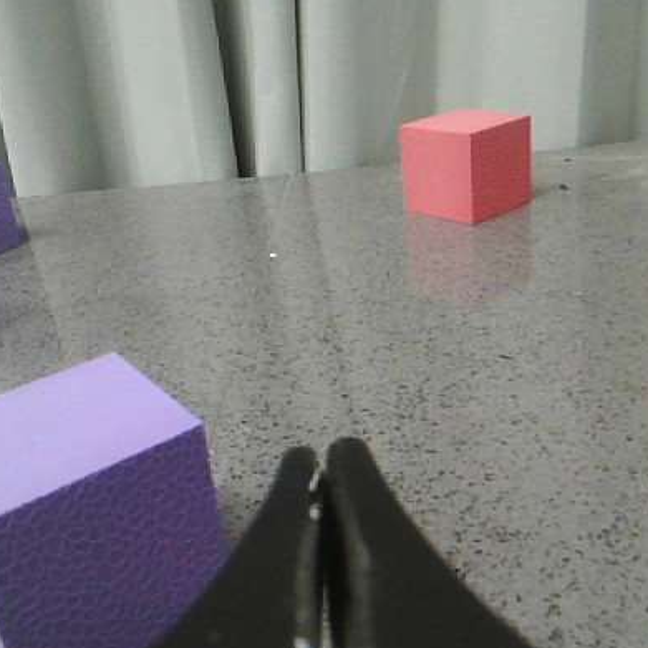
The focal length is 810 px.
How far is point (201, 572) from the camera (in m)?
0.225
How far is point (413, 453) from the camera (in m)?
0.296
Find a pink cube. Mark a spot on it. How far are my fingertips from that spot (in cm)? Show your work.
Where the fingertips would meet: pixel (339, 506), depth ≈ 11.7 cm
Pink cube: pixel (464, 159), depth ≈ 51.0 cm
Forward = object depth - fingertip depth = 51.0 - 11.7 = 39.3 cm
Right of the fingertips ≈ 8.9 cm
Down from the fingertips ≈ -10.9 cm
Straight-line distance = √(forward² + right² + down²) = √(39.3² + 8.9² + (-10.9)²) = 41.7 cm
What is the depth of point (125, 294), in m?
0.472
